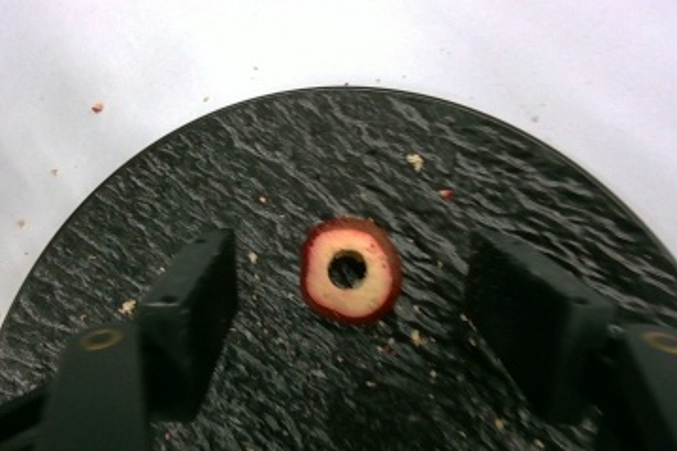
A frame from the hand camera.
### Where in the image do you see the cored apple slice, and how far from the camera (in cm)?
(351, 272), 11.4cm

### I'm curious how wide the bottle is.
Not found

